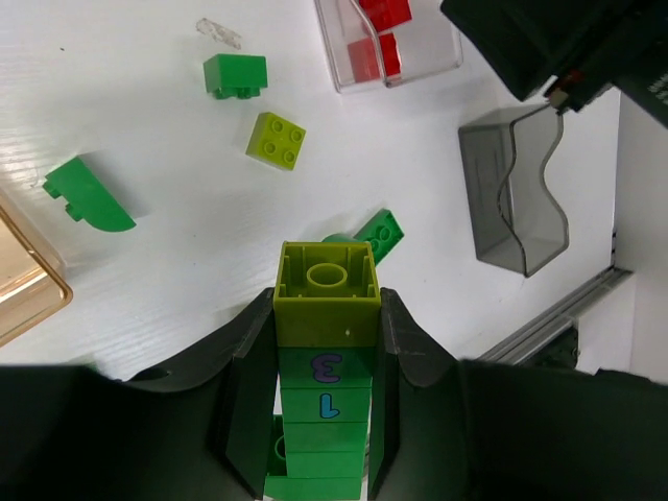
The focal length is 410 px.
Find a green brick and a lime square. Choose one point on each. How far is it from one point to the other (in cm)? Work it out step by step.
Green brick: pixel (235, 76), depth ≈ 25.3 cm
Lime square: pixel (277, 139), depth ≈ 28.8 cm
Offset across the image ≈ 3.6 cm
Depth offset = 28.8 - 25.3 = 3.5 cm
Distance = √(offset across the image² + depth offset²) = √(3.6² + 3.5²) = 5.0 cm
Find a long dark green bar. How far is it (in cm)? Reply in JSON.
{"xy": [325, 419], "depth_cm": 15.2}
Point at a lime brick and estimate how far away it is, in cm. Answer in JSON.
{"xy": [326, 297], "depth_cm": 12.4}
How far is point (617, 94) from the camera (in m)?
0.565
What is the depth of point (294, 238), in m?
0.334
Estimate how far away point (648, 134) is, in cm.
61.2
